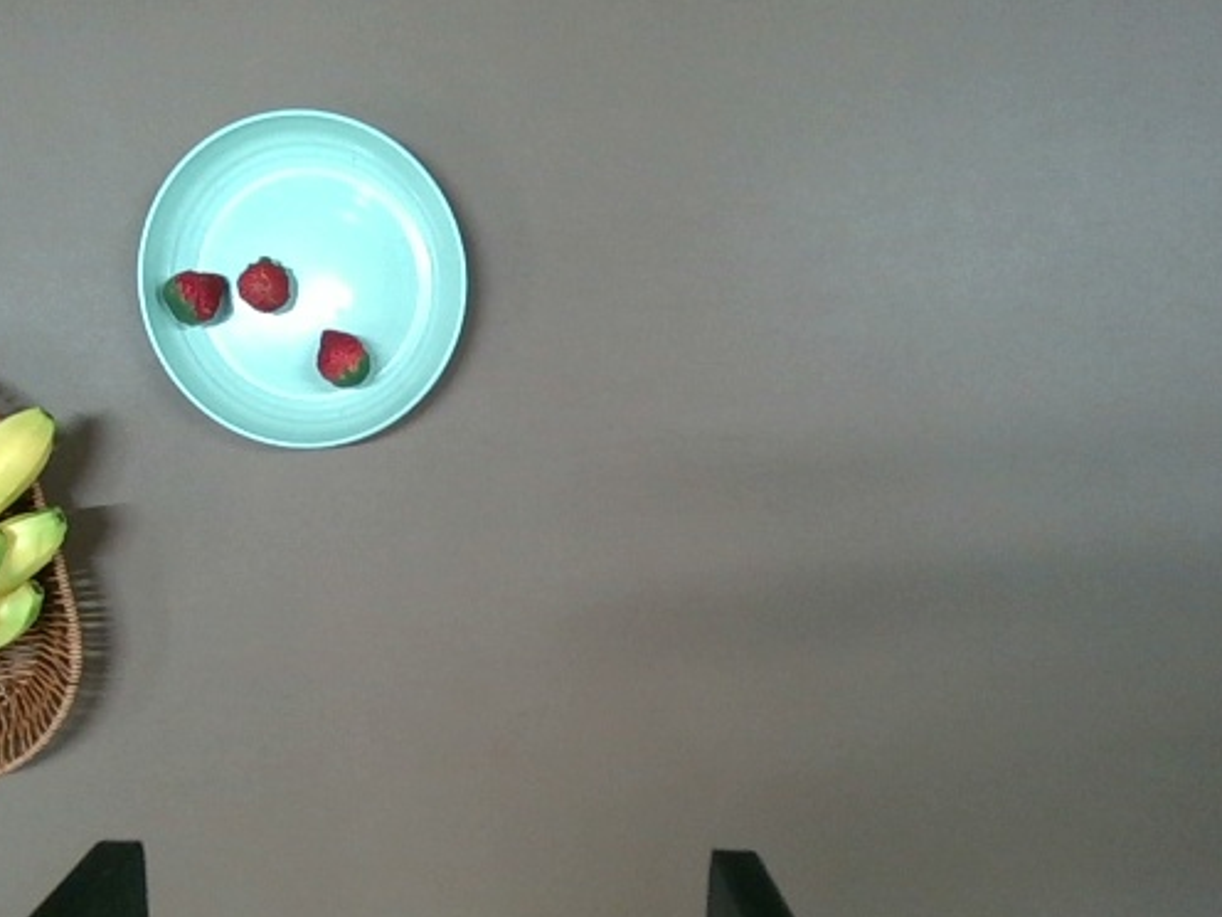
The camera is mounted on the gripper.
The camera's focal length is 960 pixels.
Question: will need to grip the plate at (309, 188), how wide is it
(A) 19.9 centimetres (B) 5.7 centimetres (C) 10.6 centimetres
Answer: A

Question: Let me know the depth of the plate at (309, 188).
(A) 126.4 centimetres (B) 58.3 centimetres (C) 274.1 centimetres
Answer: B

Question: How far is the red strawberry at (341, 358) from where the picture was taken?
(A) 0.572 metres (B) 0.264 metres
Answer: A

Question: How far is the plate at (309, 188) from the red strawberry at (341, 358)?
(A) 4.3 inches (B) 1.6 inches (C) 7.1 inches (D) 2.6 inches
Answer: A

